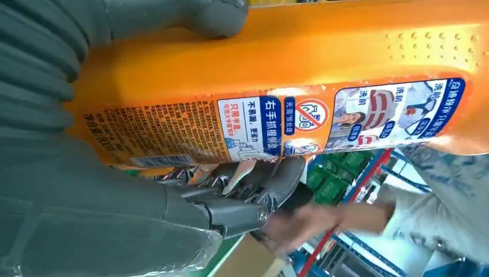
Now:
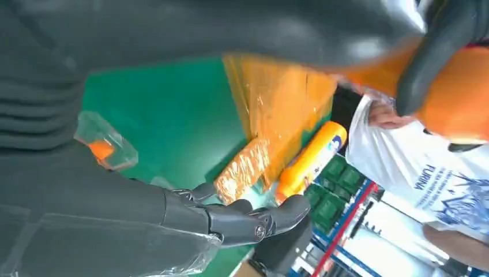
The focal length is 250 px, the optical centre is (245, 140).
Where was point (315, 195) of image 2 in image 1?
[317, 176]
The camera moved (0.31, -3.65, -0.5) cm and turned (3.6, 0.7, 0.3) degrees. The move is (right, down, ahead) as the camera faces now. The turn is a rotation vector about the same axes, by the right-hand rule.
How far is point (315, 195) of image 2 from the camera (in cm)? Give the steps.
In image 1: (317, 176)
Lens distortion: small
Corrected for the turn = (317, 176) rotated by (-3.6, -0.7, -0.3) degrees = (315, 192)
Parallax in y = 192 - 195 = -3 px, too small to triangulate
Estimated depth ~ 305.9 cm
